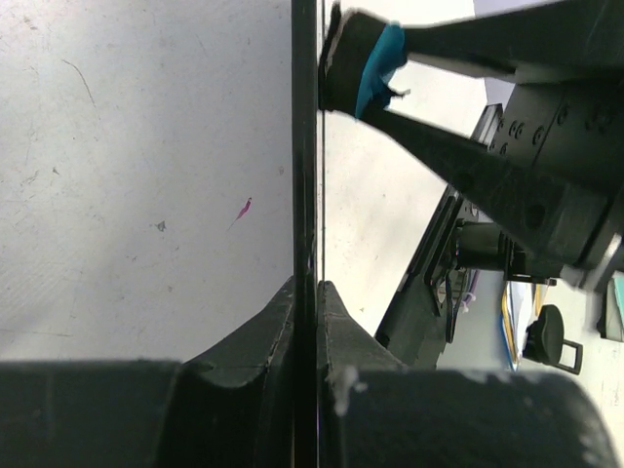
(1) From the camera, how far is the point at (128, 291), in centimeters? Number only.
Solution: 19.4
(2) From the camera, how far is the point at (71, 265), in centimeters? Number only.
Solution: 17.4
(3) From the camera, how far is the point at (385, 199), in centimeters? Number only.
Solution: 39.6
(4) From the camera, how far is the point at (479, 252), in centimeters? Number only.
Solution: 51.2
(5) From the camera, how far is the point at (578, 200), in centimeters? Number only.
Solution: 10.8
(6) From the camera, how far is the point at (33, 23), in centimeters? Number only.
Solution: 15.9
